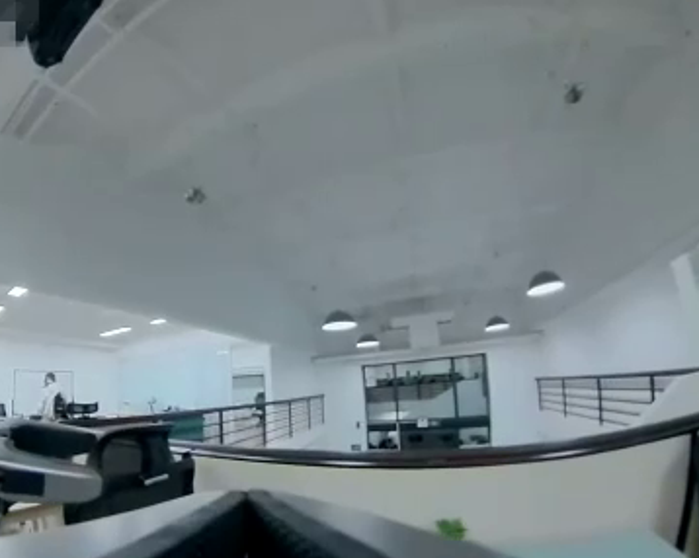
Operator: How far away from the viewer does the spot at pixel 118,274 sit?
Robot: Depth: 93.1 inches.
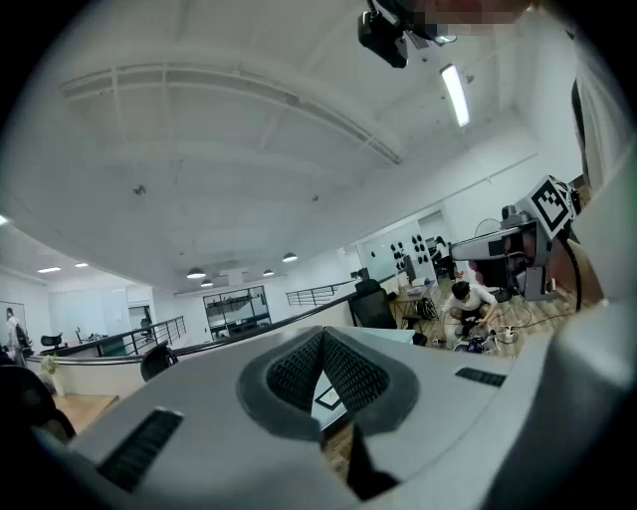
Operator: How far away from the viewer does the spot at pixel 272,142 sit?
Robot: Depth: 84.3 inches.
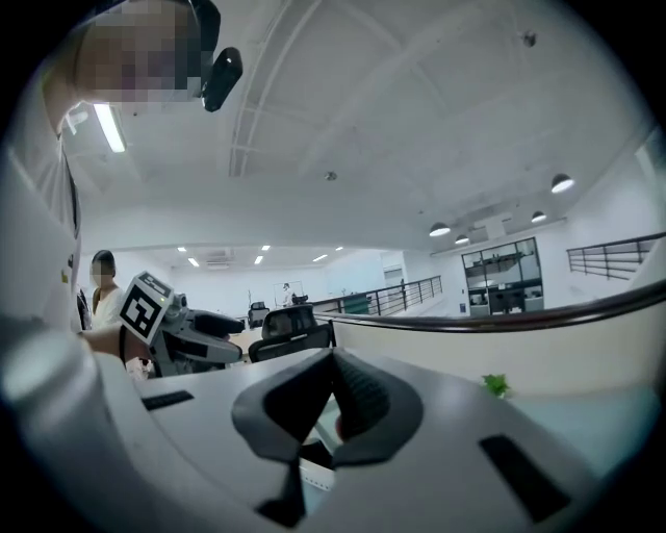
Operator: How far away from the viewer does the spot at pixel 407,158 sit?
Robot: Depth: 105.1 inches.
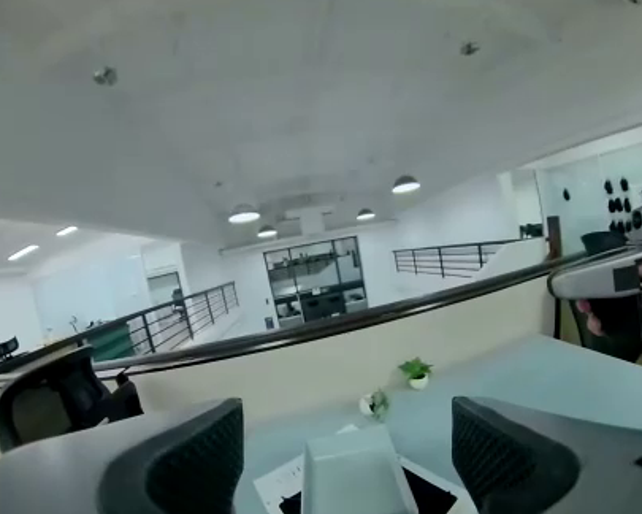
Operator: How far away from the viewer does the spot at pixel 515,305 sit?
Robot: Depth: 31.0 inches.
